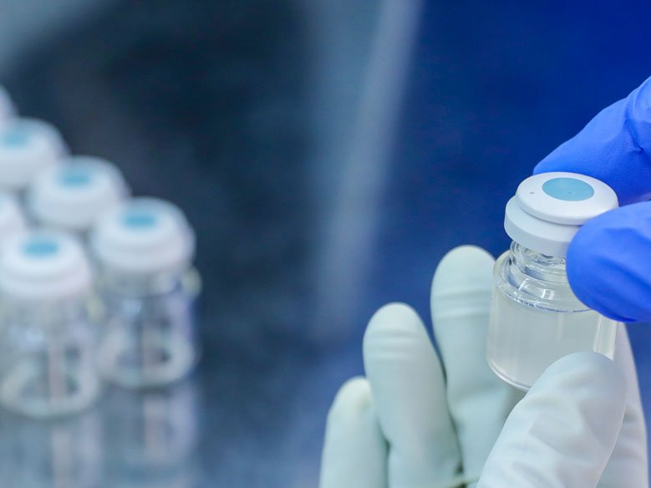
the glass vaccine vial @ <542, 280> width (real):
1in
true-size winner the glass vaccine vial @ <542, 280> vs the white vial stopper @ <554, 210>:
the glass vaccine vial
